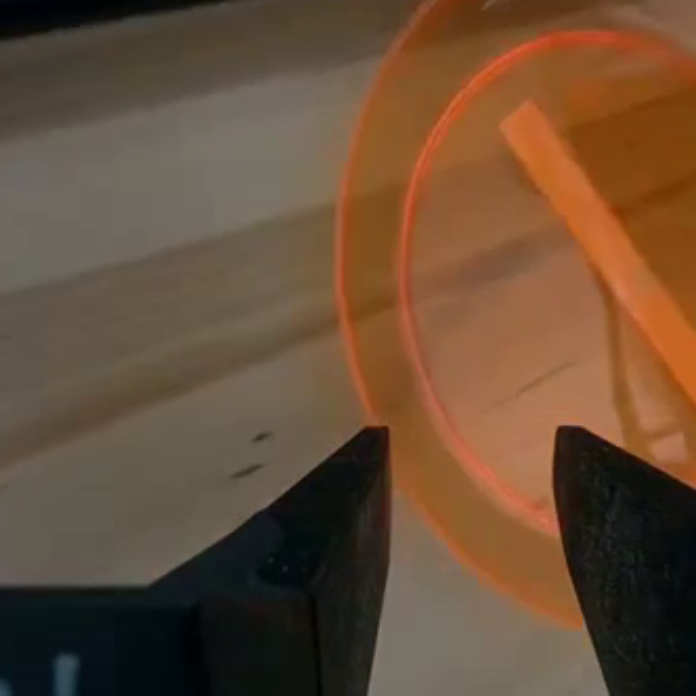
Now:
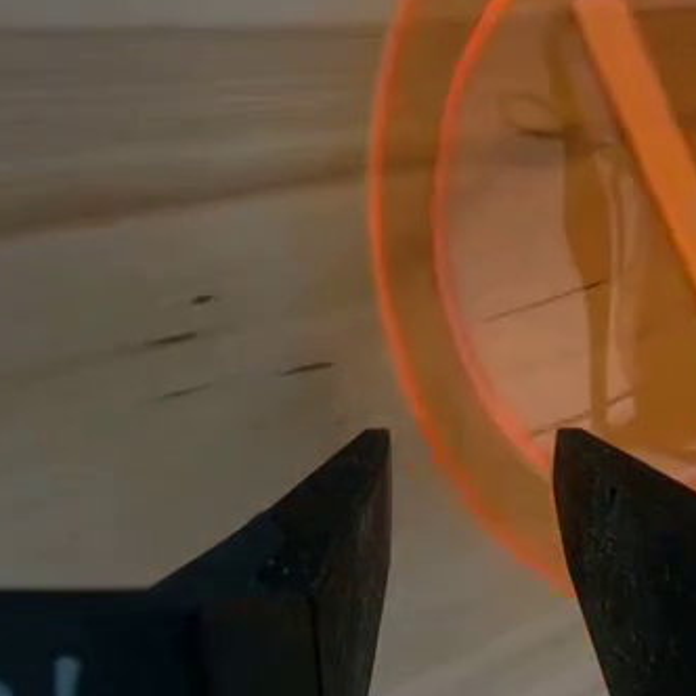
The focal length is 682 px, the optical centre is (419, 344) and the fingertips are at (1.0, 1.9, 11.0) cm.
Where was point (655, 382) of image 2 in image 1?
[637, 440]
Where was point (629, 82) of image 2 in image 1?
[567, 188]
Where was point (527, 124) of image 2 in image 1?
[487, 246]
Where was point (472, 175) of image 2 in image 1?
[447, 299]
